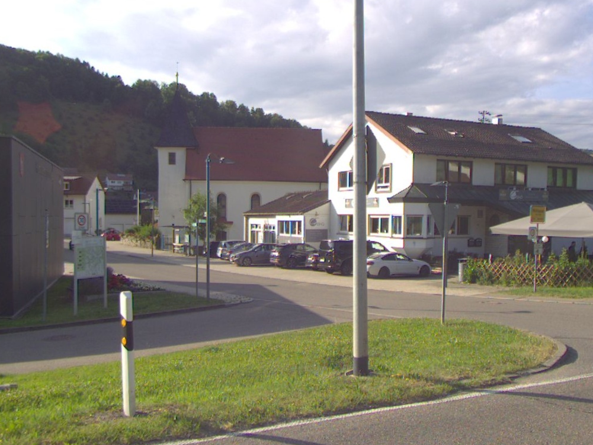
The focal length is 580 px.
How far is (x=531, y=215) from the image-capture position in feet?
76.5

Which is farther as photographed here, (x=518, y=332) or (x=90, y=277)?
(x=90, y=277)

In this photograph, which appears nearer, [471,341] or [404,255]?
[471,341]

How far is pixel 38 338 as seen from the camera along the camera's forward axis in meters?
13.9

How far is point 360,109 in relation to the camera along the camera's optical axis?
23.0ft

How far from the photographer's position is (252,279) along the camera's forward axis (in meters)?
27.5

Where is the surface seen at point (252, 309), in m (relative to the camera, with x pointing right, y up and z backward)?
(-1.31, -2.48, -17.11)

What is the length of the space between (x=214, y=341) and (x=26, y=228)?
13731 mm

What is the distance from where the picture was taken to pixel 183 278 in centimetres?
2844

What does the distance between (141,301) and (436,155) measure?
2377 cm

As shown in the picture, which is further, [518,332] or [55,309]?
[55,309]

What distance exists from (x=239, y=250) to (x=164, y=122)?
110ft

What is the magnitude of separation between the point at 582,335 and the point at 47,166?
2438 cm

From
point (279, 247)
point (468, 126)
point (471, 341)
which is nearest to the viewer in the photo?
point (471, 341)

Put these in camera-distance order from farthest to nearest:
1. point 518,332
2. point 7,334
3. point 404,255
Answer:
point 404,255 > point 7,334 > point 518,332

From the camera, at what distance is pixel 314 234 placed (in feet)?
145

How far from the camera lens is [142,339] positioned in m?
13.2

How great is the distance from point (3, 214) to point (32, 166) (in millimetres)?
5266

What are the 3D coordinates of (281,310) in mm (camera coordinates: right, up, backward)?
(-433, -2392, -16421)

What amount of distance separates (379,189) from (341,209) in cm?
504

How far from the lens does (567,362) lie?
7979 mm

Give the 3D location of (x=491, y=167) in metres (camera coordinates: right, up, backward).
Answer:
(13.42, 3.65, -41.12)

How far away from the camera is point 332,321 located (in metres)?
13.0
